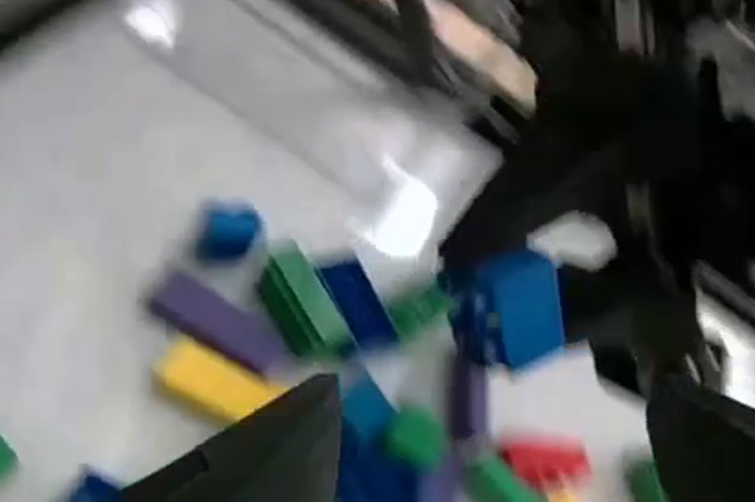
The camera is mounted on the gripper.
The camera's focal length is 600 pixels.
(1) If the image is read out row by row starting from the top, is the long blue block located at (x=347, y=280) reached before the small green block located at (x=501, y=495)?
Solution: yes
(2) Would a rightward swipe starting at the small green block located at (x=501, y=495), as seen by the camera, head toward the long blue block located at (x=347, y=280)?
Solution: no
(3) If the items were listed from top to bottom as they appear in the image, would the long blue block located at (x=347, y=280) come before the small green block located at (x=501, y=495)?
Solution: yes
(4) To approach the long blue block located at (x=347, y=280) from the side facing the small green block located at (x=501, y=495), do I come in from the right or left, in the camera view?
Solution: right
